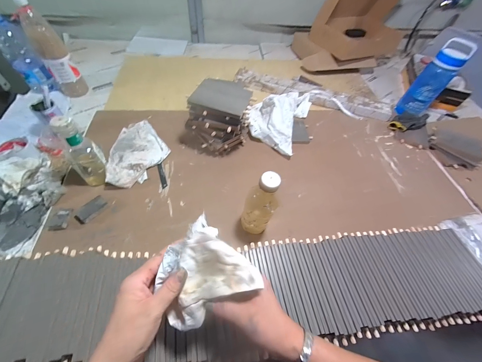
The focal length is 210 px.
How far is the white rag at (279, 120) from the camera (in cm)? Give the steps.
Edges: (289, 92), (288, 156)
Real size: about 23.4 cm
Size in pixels = sqrt((289 - 288)^2 + (156 - 92)^2) = 64 px
Depth = focal length * real size / size in pixels = 210 * 23.4 / 64 = 76.8 cm
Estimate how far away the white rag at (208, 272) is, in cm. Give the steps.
Edges: (169, 324), (243, 254)
Real size: about 13.7 cm
Size in pixels = sqrt((243 - 169)^2 + (324 - 254)^2) = 102 px
Depth = focal length * real size / size in pixels = 210 * 13.7 / 102 = 28.2 cm
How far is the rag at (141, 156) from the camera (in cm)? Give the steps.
Edges: (155, 131), (106, 182)
Real size: about 22.2 cm
Size in pixels = sqrt((155 - 106)^2 + (182 - 131)^2) = 71 px
Depth = focal length * real size / size in pixels = 210 * 22.2 / 71 = 65.7 cm
